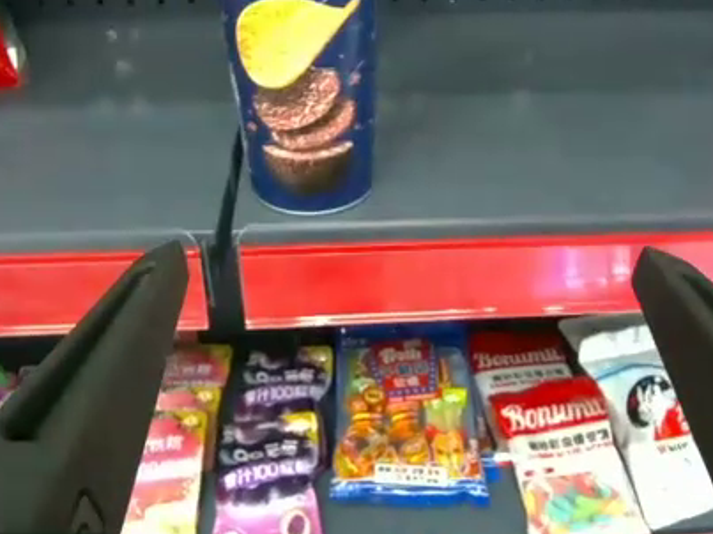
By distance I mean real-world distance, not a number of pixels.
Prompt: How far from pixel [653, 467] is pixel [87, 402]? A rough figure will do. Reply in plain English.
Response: Approximately 660 mm.

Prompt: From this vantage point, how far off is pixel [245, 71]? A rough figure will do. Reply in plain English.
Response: Depth: 252 mm.

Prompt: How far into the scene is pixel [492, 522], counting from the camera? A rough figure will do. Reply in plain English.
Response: It's about 583 mm away.

